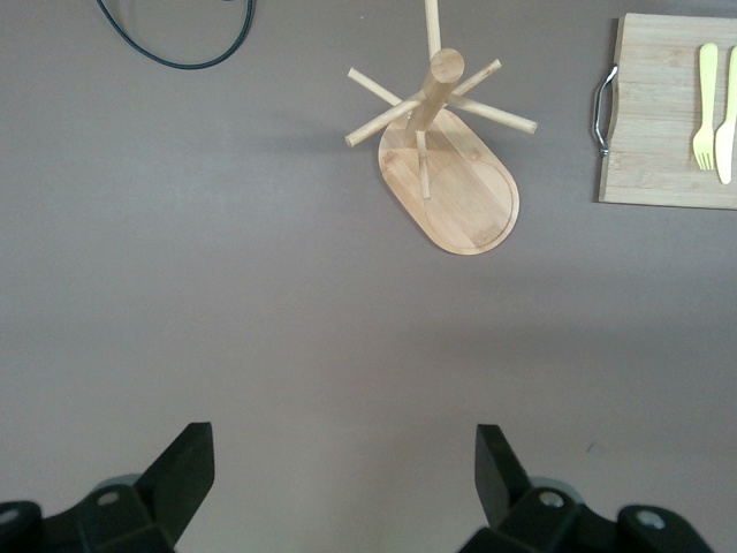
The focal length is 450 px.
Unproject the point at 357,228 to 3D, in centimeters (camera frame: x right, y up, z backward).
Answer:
(-2.0, 7.3, -61.6)

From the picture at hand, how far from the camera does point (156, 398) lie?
643mm

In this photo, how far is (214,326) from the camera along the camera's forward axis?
631 mm

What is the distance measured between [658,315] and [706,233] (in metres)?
0.130

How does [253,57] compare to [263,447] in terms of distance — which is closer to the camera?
[253,57]

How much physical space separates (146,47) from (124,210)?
21.7cm

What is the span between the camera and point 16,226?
612mm

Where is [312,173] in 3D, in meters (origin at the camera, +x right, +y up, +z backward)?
(-0.081, 0.147, -0.607)

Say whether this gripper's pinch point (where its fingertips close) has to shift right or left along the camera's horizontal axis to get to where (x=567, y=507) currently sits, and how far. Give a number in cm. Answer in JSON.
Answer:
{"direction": "right", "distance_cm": 5.5}

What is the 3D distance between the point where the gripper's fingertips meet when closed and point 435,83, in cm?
26.8

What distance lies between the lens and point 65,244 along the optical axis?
0.616 meters

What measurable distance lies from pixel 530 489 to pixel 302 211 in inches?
21.23

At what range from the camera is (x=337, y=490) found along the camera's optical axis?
26.04 inches

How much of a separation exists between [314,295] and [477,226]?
24.3 cm

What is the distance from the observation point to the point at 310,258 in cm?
62.1

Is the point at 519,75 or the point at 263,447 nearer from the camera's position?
the point at 519,75

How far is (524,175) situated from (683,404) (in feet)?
1.349

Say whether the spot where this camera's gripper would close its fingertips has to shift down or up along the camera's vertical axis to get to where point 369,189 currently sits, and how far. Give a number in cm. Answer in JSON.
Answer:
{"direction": "up", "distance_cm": 18.8}

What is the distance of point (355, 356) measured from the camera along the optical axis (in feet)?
2.090

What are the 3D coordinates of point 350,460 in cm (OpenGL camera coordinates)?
(-3.2, -26.3, -65.6)

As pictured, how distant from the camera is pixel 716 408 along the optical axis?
0.649 meters

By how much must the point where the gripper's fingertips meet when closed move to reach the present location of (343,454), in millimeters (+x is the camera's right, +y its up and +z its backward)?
(-32, -192, -491)

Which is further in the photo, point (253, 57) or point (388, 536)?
point (388, 536)

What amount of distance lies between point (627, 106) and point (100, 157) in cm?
70.8

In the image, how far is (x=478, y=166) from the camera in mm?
600
